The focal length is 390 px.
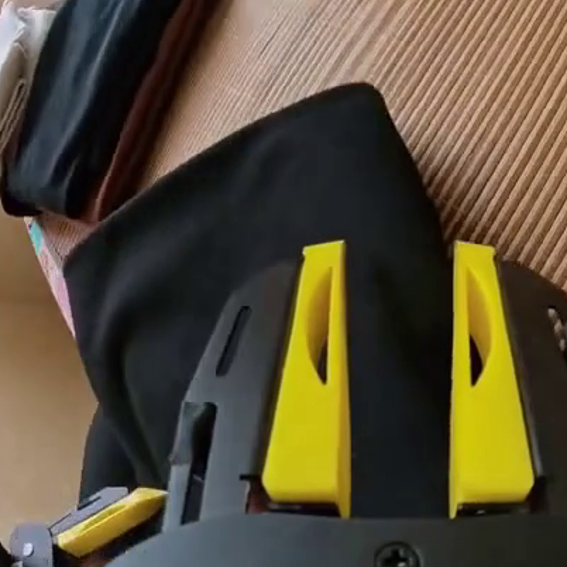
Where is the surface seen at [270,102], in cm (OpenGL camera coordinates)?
(-1.7, 14.9, -31.0)

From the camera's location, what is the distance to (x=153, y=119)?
16.51 inches

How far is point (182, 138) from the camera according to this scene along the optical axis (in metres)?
0.383

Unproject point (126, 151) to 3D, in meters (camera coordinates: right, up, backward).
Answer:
(-0.181, 0.141, -0.418)

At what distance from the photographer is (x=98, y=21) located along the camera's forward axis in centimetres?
41.8

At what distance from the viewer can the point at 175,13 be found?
1.306 feet

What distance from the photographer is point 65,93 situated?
43.5cm

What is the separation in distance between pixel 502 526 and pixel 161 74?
488 millimetres

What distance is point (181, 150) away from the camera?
37.9 centimetres

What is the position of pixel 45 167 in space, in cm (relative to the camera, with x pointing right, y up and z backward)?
(-29.7, 13.1, -43.6)

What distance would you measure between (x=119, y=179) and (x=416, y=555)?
45.8cm

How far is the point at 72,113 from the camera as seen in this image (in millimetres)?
416

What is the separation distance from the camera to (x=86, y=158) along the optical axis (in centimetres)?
42.1

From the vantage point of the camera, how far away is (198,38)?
405 mm
